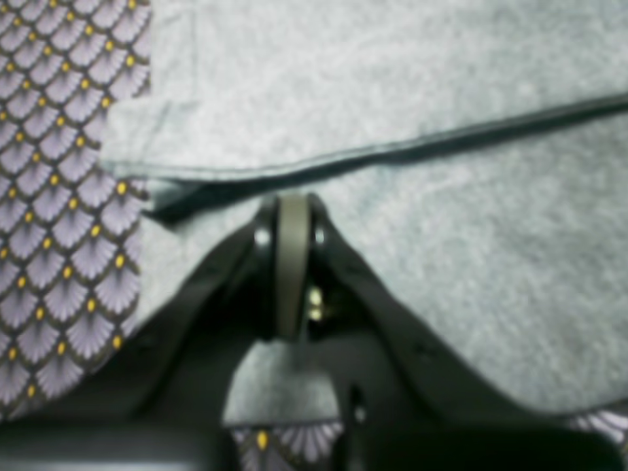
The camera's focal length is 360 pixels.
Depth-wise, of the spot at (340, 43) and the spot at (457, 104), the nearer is the spot at (457, 104).
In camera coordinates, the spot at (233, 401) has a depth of 5.1 inches.
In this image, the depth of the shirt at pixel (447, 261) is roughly 4.6 inches.
